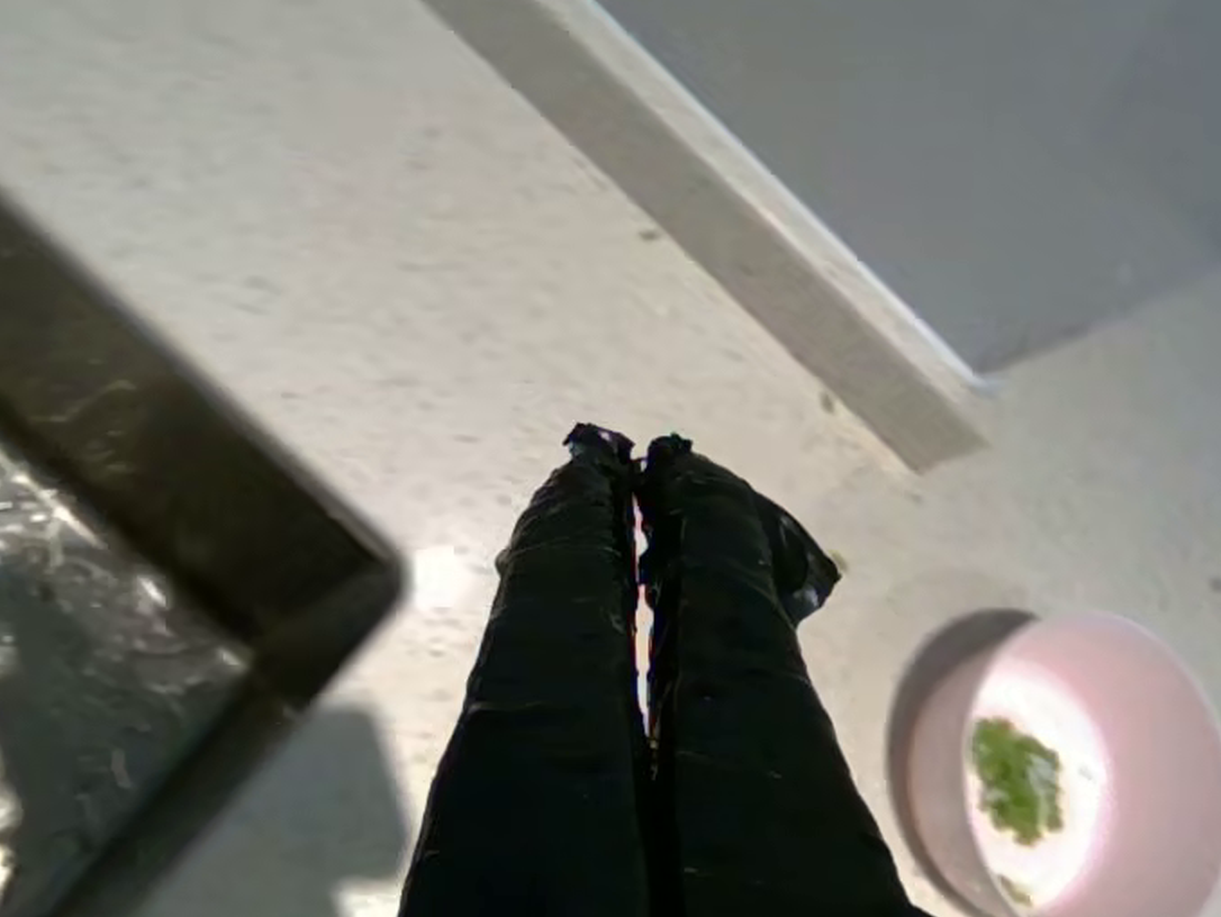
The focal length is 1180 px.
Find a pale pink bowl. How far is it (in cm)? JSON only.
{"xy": [1083, 678], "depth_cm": 44.9}
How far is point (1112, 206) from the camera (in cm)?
34.1
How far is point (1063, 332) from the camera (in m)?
0.384
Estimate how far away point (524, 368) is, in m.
0.413
